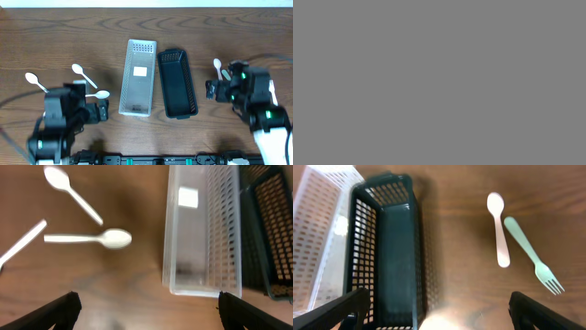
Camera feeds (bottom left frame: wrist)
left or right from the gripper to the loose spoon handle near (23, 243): left
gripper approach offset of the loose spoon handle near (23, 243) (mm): 179
